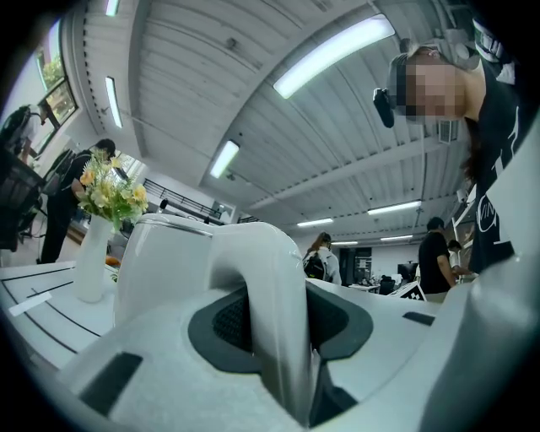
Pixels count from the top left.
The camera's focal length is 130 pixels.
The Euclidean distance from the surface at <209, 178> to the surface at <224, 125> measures 201.2 cm.
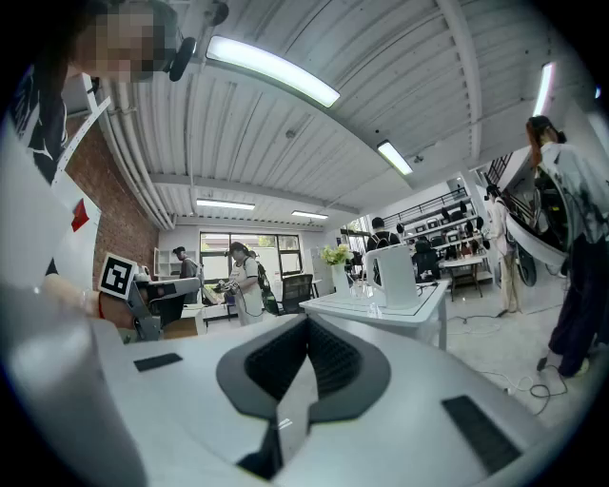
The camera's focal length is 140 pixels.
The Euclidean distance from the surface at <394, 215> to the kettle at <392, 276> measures 745.3 cm.
